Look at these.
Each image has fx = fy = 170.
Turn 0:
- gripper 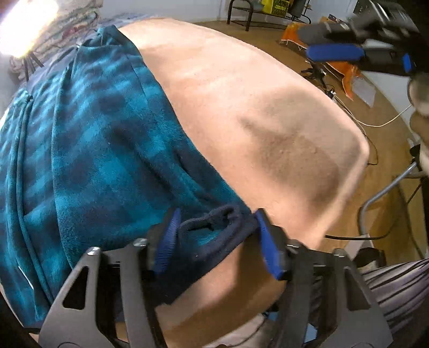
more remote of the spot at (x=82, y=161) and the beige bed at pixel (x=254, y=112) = the beige bed at pixel (x=254, y=112)
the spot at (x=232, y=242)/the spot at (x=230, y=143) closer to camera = the spot at (x=232, y=242)
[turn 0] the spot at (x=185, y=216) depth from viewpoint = 114 millimeters
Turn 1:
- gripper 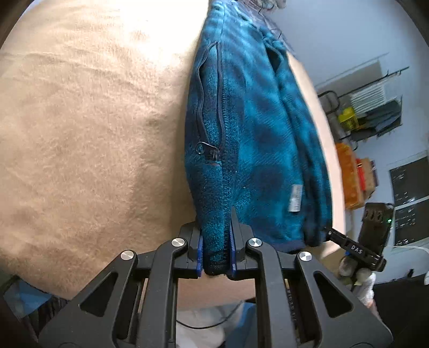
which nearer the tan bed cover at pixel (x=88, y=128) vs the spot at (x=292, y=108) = the tan bed cover at pixel (x=88, y=128)
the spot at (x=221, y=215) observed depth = 94 millimeters
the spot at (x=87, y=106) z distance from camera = 90 millimeters
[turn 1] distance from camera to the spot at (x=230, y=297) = 128 millimeters
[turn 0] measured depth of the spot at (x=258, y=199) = 125 millimeters
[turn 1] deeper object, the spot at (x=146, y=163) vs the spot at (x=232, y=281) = the spot at (x=232, y=281)
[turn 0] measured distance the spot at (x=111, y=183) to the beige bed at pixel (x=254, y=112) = 156 millimeters
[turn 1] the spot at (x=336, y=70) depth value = 1452 millimeters
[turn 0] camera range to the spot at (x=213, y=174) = 126 millimeters
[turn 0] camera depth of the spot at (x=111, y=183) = 109 millimeters
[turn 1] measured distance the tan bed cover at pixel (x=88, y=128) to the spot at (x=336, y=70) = 2569 millimeters
